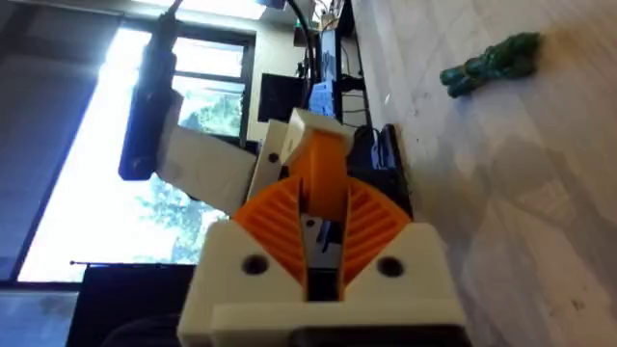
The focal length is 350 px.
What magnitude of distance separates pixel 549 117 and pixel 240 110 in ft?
10.268

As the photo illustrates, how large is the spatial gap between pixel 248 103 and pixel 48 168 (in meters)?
1.521

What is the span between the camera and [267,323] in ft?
0.282

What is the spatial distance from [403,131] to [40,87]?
2987 mm

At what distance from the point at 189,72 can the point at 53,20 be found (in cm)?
106.1

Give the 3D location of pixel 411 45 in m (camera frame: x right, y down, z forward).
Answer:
(0.135, -0.169, 0.485)

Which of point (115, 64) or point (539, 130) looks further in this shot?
point (115, 64)

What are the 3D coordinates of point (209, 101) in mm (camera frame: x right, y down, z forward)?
(-933, -606, 3194)

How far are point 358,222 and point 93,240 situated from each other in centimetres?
269.6

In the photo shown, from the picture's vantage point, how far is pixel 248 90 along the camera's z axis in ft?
10.361

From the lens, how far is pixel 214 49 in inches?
130.89

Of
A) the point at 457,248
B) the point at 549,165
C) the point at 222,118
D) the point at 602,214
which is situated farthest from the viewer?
the point at 222,118

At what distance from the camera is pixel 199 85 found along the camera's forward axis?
3.213 metres

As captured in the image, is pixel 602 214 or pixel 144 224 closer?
pixel 602 214

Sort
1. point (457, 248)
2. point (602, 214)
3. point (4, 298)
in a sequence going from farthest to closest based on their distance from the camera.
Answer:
1. point (4, 298)
2. point (457, 248)
3. point (602, 214)

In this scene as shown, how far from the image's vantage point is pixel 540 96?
254 millimetres

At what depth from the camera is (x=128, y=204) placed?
2470 mm

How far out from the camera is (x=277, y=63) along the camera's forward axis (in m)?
3.188

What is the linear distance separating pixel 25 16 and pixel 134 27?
2.504 ft

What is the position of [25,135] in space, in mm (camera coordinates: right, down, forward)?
(-1945, -225, 2383)

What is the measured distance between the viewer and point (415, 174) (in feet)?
1.440

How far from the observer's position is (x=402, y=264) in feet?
0.360

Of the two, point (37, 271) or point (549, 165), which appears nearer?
point (549, 165)
